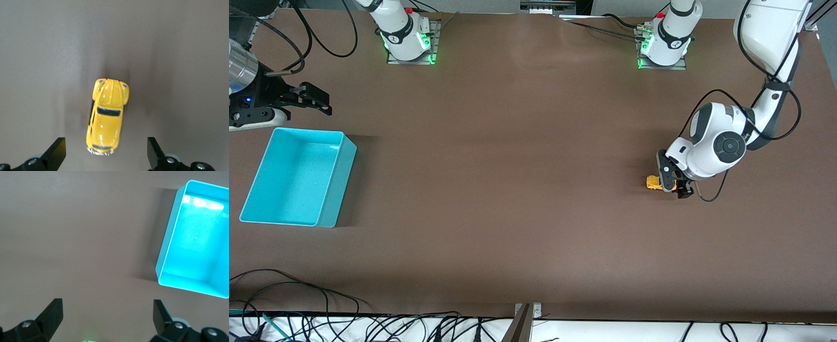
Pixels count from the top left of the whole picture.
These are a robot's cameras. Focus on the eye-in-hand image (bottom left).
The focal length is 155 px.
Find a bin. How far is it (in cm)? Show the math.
Pixel: (166, 250)
Opposite edges: (194, 291), (218, 186)
Size in pixels = sqrt((218 - 194)^2 + (291 - 186)^2) = 108 px
True size: about 31.6 cm
Distance = focal length * true size / size in pixels = 155 * 31.6 / 108 = 45.4 cm
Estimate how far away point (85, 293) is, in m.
0.609
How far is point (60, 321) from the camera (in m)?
0.146
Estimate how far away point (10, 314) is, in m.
0.635
